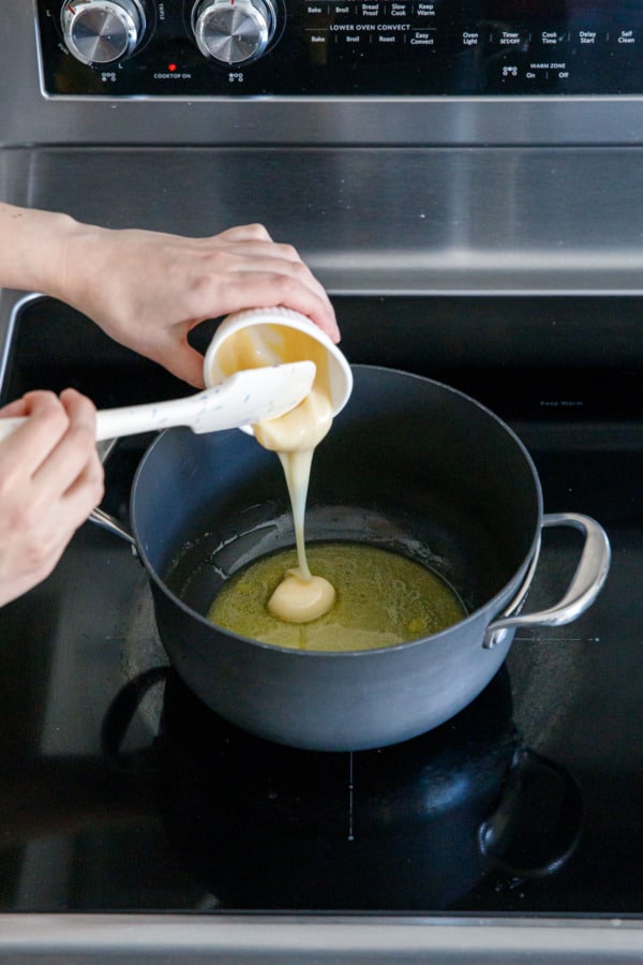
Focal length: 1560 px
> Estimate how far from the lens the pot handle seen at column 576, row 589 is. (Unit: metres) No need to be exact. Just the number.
0.92
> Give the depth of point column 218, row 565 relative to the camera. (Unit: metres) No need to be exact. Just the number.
1.13
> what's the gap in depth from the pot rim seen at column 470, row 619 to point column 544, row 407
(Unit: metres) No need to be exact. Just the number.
0.31
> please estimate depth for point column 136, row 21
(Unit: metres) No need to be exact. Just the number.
1.07
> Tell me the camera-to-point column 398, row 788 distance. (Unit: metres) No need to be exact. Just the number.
0.93
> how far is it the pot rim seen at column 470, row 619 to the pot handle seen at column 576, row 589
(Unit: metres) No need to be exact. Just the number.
0.09
